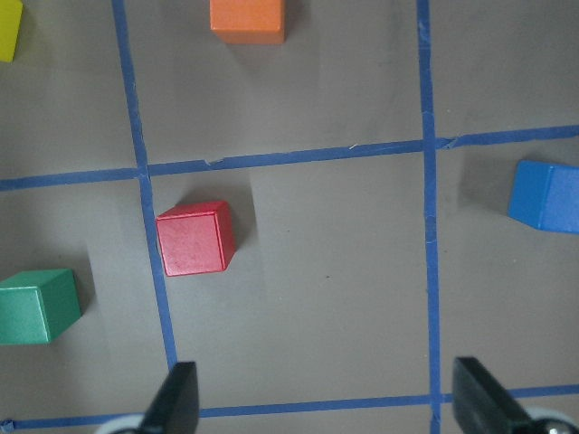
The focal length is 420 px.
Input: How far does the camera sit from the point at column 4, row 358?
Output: Close to 405 millimetres.
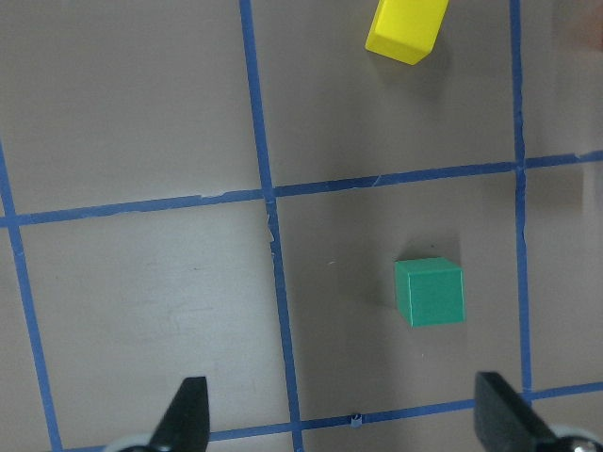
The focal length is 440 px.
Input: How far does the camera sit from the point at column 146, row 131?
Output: Close to 397 millimetres.
